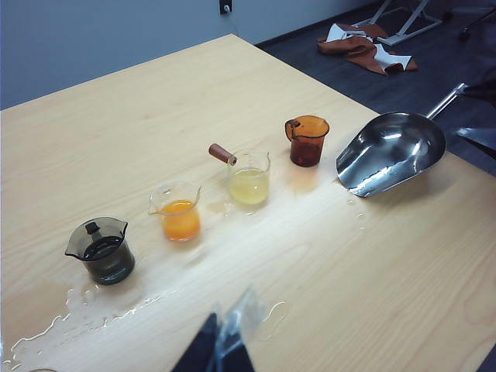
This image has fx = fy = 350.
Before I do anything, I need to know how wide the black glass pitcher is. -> 78 mm.
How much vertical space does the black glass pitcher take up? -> 60 mm.
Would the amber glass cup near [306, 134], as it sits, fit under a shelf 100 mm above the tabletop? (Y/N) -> Y.
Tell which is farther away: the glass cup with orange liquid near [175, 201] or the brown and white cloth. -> The brown and white cloth.
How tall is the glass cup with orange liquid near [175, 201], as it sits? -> 49 mm.
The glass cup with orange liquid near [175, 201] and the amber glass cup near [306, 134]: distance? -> 222 mm.
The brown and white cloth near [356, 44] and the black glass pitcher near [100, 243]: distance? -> 2492 mm.
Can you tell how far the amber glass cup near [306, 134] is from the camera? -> 536 mm.
